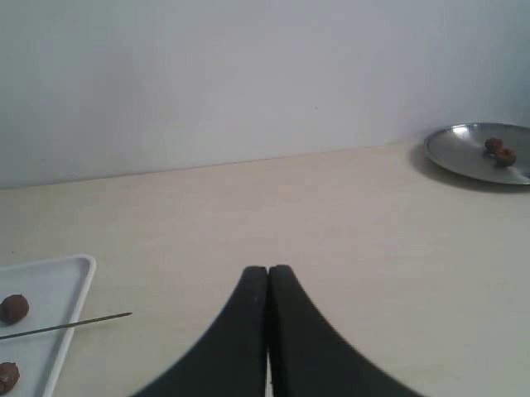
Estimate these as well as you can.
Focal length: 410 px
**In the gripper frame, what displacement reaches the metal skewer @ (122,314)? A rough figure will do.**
left 14 centimeters, down 19 centimeters and forward 24 centimeters

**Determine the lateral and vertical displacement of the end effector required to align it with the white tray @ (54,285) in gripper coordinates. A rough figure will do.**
left 23 centimeters and down 19 centimeters

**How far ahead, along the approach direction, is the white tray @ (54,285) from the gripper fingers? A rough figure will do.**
29 centimeters

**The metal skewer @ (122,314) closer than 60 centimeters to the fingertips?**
yes

